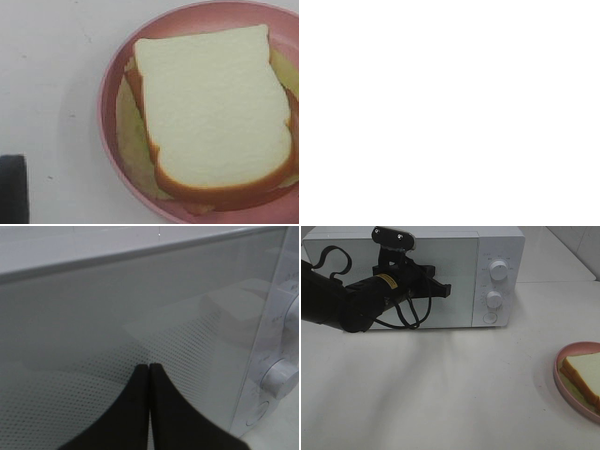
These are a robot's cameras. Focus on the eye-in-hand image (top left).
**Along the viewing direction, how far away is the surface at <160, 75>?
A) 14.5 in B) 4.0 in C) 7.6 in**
A) 14.5 in

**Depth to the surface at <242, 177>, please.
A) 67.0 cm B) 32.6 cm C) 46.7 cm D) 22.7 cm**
B) 32.6 cm

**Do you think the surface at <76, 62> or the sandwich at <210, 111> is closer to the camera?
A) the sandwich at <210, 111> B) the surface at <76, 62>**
A) the sandwich at <210, 111>

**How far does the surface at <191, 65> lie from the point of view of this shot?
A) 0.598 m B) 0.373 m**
B) 0.373 m

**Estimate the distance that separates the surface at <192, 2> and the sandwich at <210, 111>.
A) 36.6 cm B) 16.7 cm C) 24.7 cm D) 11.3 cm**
B) 16.7 cm

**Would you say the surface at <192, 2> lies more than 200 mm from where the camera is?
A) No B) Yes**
B) Yes

